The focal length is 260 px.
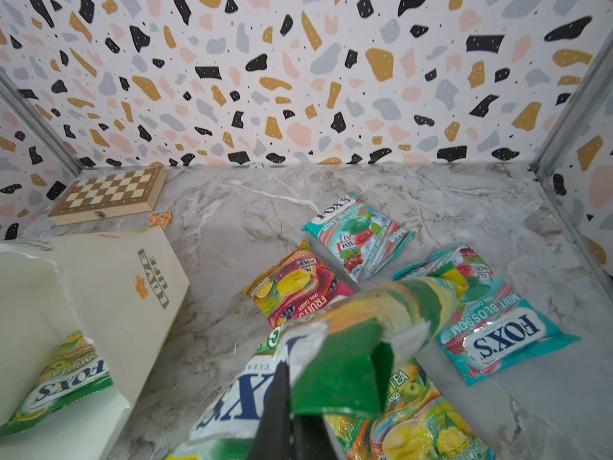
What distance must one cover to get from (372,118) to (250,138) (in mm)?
285

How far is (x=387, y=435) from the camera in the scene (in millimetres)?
272

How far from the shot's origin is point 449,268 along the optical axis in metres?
0.36

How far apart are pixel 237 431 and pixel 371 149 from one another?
0.59 meters

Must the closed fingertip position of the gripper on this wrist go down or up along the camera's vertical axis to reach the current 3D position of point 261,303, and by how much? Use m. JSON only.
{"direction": "down", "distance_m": 0.051}

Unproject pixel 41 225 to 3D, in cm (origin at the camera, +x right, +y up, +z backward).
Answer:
(-64.5, 1.1, -58.7)

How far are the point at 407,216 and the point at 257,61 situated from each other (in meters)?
0.40

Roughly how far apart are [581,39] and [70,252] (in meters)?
0.70

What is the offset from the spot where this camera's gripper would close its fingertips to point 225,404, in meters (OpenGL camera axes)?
(-0.025, -0.015, -0.007)

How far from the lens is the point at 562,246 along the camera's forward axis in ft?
1.37

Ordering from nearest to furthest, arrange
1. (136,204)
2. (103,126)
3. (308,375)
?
(308,375) → (136,204) → (103,126)

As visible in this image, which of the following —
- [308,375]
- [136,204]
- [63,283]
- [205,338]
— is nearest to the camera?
[308,375]

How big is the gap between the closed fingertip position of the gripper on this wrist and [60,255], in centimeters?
19.1

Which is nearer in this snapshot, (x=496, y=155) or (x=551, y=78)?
(x=551, y=78)

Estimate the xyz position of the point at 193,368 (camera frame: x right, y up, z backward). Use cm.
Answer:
(-15.9, -18.1, -35.3)

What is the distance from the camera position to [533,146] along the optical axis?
1.788ft

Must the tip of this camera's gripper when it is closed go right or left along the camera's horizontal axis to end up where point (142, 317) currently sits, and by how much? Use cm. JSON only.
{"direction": "left", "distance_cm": 14.7}

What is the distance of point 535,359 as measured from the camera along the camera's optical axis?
12.86 inches

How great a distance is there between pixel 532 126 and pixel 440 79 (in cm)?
20.5

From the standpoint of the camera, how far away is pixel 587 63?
438 millimetres

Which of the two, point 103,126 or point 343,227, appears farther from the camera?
point 103,126

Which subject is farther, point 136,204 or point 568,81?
point 136,204

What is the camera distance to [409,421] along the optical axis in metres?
0.28

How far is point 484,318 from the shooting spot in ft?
1.06

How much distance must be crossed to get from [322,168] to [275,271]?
0.954ft

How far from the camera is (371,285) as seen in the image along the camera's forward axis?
0.41m

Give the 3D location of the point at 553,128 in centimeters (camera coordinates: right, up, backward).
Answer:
(46.2, 17.9, -51.1)
